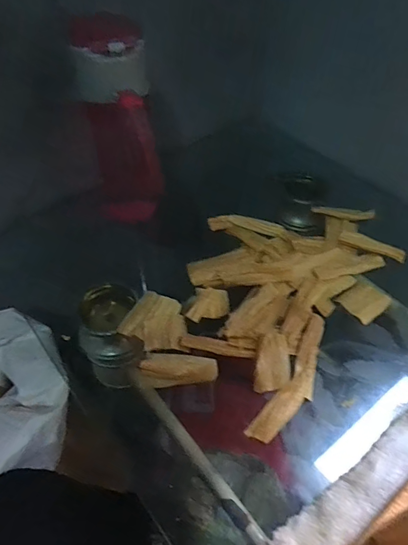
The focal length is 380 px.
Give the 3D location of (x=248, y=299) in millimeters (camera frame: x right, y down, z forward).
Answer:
(48, 29, 416)

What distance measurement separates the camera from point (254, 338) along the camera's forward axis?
1.278 ft

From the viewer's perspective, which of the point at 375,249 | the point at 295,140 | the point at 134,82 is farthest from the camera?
the point at 295,140

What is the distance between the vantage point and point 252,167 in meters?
0.655

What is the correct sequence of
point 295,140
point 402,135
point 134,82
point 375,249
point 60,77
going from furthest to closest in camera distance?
1. point 295,140
2. point 402,135
3. point 375,249
4. point 60,77
5. point 134,82

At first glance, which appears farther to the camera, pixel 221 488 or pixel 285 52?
pixel 285 52

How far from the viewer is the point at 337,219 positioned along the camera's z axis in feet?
1.688

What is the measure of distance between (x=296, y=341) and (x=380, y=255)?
0.168 meters

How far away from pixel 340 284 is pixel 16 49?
424mm

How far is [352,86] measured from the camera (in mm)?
531

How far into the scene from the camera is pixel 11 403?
1.516 feet

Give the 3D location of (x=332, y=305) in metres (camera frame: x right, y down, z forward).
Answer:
(0.140, 0.035, 0.418)

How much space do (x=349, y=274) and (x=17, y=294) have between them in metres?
0.469

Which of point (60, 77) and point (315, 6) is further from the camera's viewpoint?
point (315, 6)

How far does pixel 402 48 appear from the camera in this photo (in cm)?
47.5

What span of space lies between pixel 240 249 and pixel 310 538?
297 mm

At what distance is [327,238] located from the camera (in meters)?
0.484

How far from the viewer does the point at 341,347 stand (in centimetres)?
39.3

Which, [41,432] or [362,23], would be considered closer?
[41,432]

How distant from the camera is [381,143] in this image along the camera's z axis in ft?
1.756

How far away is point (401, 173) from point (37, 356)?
540 mm

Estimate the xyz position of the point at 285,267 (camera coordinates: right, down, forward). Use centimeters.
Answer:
(9.2, -0.5, 43.3)

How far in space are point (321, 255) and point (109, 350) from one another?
0.273 m
